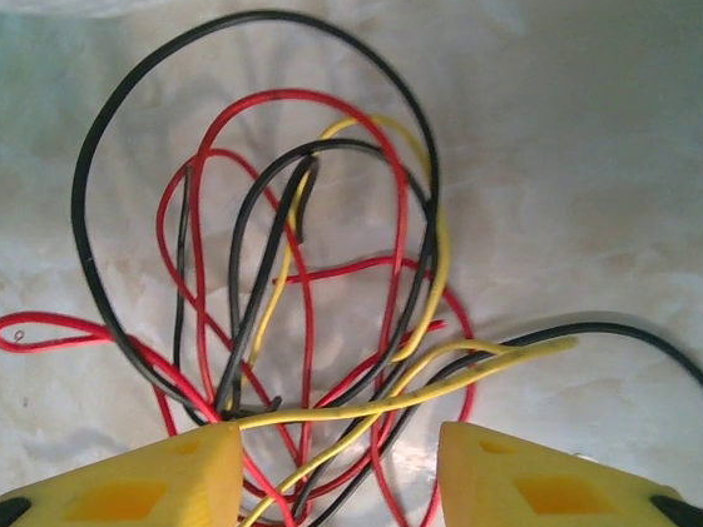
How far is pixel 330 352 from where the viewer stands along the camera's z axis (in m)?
0.19

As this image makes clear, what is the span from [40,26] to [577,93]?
0.805 ft

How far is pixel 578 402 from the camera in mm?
162

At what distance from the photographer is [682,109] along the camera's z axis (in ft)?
0.47

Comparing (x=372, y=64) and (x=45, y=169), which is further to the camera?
(x=45, y=169)

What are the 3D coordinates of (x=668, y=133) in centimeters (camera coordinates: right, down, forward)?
(9.3, -3.8, 14.5)

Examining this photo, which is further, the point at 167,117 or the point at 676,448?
the point at 167,117

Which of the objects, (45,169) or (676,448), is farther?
(45,169)

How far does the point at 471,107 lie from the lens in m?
0.17

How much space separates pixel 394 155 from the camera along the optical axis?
0.543 ft

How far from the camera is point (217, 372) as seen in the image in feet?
0.70

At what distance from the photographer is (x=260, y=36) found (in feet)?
0.63

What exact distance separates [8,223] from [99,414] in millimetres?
115

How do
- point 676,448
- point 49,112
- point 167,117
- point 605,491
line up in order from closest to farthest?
1. point 605,491
2. point 676,448
3. point 167,117
4. point 49,112

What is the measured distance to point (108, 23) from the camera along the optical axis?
219mm

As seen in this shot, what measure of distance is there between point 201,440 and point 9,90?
0.26m

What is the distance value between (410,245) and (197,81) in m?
0.11

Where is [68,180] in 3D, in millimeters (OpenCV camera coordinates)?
(-140, -41, 238)

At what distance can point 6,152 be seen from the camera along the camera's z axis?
0.829 feet

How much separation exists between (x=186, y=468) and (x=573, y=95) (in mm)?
149

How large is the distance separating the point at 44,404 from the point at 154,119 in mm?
169

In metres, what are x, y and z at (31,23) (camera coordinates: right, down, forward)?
(-0.158, -0.119, 0.236)

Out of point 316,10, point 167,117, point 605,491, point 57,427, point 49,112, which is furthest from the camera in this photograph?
point 57,427
